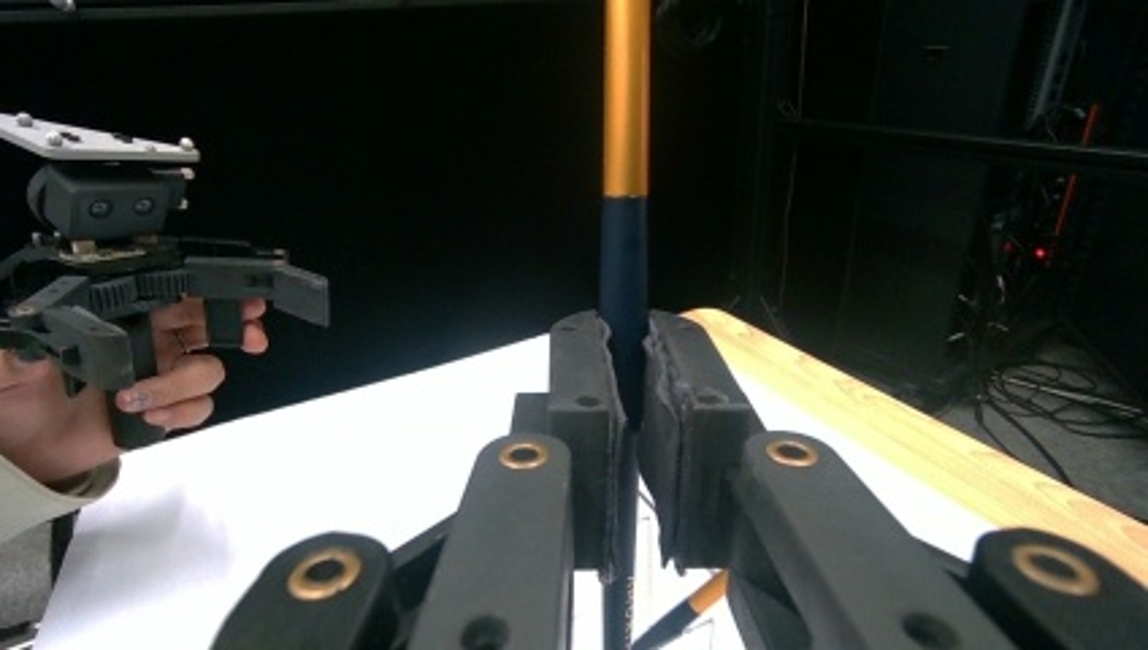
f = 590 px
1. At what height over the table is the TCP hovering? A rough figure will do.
I'd estimate 23 centimetres.
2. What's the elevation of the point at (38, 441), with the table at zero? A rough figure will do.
It's 10 centimetres up.
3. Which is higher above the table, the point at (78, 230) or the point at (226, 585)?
The point at (78, 230) is higher.
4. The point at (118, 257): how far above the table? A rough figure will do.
It's 19 centimetres up.
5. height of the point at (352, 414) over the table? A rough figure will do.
It's 0 centimetres up.
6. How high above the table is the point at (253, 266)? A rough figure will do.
Its height is 17 centimetres.
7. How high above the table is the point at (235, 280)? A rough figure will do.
It's 17 centimetres up.
